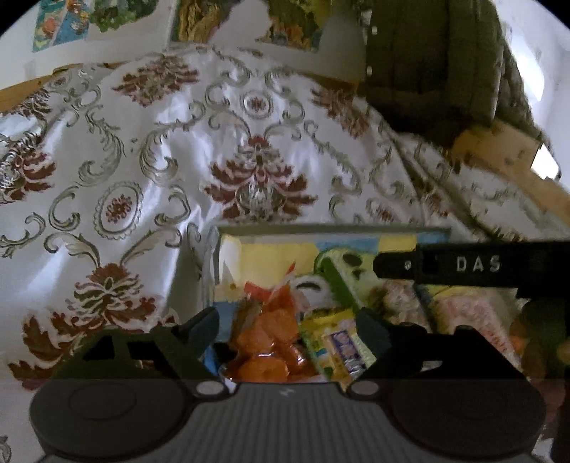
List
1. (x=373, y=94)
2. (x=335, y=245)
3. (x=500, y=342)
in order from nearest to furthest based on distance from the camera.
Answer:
(x=500, y=342) < (x=335, y=245) < (x=373, y=94)

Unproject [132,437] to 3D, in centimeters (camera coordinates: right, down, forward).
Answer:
(-3.2, 3.9, 3.6)

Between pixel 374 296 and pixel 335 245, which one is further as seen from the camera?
pixel 335 245

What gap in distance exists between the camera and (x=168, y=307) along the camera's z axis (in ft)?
0.65

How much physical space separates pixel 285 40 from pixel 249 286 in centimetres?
90.7

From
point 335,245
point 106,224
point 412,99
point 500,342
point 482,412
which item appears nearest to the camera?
point 482,412

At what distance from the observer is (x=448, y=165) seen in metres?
0.47

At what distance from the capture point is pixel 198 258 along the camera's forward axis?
0.825 ft

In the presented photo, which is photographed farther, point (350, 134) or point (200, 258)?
point (350, 134)

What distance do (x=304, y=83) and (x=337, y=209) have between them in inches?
13.19

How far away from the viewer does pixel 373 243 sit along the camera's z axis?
0.33 m

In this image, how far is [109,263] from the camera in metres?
0.22

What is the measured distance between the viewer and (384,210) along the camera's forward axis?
16.21 inches

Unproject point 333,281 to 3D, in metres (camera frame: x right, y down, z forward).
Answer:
(0.049, 0.037, 0.280)

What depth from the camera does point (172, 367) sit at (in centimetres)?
6.6

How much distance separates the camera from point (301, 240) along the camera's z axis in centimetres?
31.2

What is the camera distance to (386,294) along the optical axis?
0.24 meters

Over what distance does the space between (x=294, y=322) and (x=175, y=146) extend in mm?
286

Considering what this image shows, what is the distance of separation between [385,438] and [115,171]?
36.8 centimetres

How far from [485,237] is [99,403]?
52.5 centimetres

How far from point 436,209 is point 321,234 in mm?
251

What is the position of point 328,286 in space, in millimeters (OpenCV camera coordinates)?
(42, 41, 275)

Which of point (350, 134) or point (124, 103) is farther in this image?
point (350, 134)
